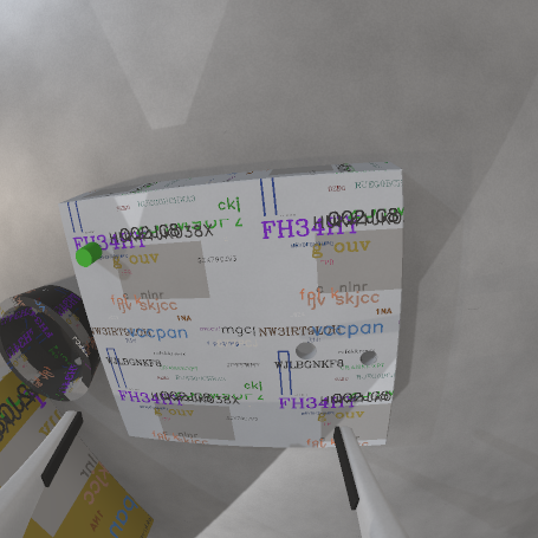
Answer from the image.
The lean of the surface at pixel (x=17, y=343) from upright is 11°.
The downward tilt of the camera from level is 67°.
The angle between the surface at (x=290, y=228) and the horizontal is 0°.
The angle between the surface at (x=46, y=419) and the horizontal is 90°.
